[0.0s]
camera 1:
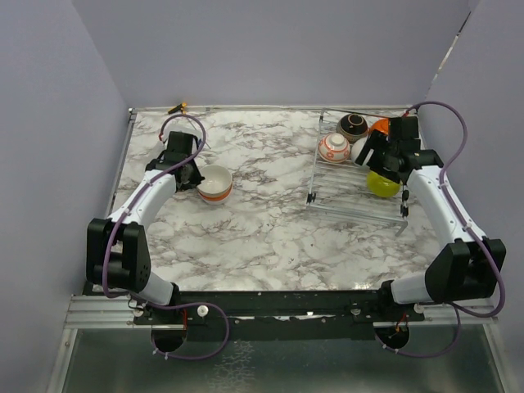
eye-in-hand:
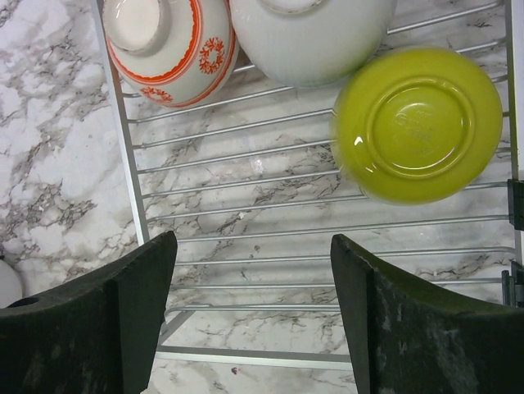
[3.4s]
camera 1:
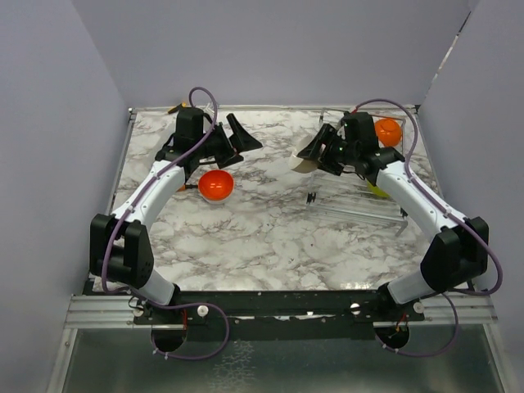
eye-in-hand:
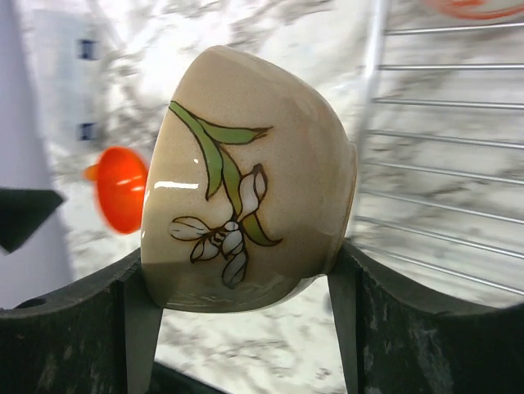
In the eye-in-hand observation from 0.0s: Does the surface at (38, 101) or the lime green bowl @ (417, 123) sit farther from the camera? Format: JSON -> {"value": "surface at (38, 101)"}
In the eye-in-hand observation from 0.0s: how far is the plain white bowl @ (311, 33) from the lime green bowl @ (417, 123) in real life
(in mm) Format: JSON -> {"value_mm": 82}
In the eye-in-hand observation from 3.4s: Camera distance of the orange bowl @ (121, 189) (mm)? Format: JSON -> {"value_mm": 444}
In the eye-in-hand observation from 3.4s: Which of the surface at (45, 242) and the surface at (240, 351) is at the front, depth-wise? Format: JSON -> {"value": "surface at (240, 351)"}
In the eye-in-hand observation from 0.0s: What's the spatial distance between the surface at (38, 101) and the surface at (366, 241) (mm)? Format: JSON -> {"value_mm": 411}
